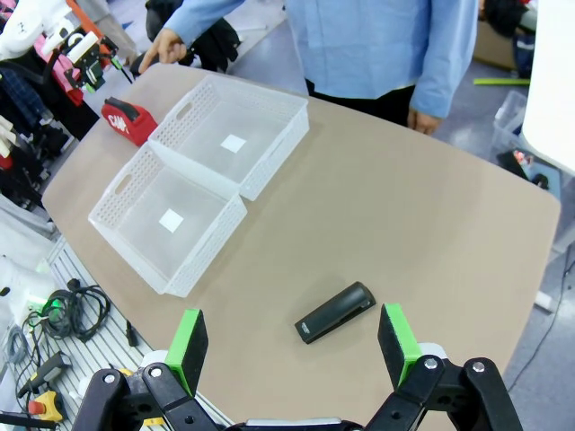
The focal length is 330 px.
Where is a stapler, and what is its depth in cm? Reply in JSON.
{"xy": [334, 311], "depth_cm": 42.5}
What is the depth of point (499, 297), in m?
0.413
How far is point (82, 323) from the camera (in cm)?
74.5
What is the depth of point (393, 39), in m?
0.544
